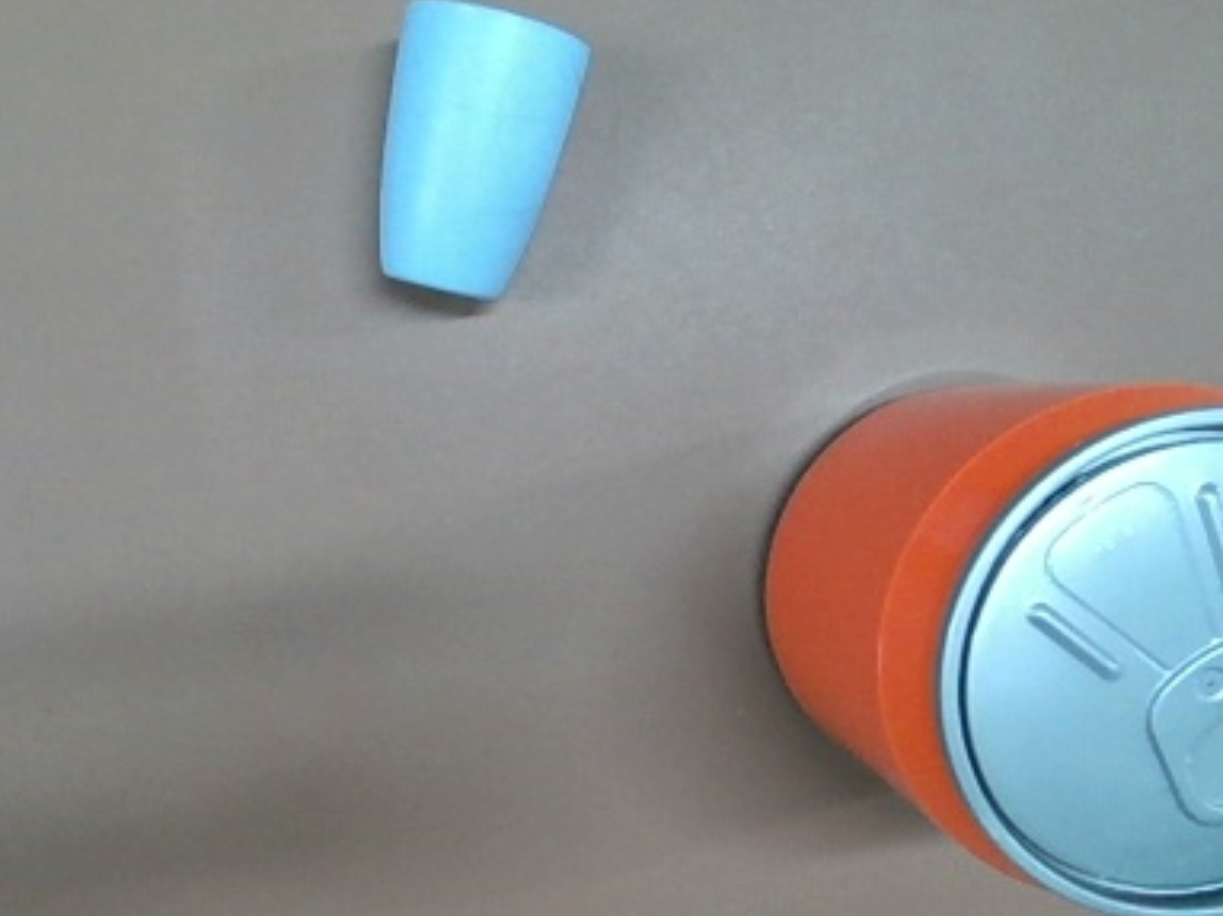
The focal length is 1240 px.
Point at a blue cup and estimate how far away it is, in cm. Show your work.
Pixel: (490, 78)
Edge pixels: (434, 289), (503, 10)
Apparent size = √((503 - 434)² + (289 - 10)²) = 287 px
Real size ≈ 10.8 cm
Distance from the camera = focal length × real size / apparent size = 1240 × 10.8 / 287 = 46.7 cm
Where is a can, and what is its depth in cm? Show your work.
Pixel: (1141, 633)
Edge pixels: (1025, 879), (1202, 386)
Apparent size = √((1202 - 1025)² + (879 - 386)²) = 524 px
Real size ≈ 16.4 cm
Distance from the camera = focal length × real size / apparent size = 1240 × 16.4 / 524 = 38.8 cm
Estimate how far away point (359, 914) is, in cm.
61.9
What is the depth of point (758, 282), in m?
0.560
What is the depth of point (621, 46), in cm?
54.2
